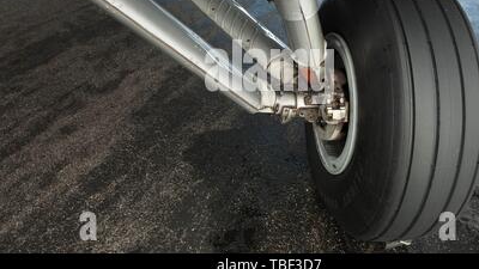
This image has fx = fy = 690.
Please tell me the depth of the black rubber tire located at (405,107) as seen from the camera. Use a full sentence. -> The picture puts the black rubber tire located at (405,107) at a depth of 1.75 meters.
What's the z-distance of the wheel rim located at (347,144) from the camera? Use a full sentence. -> The wheel rim located at (347,144) lies at roughly 1.96 meters from the camera.
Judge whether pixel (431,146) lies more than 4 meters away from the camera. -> no
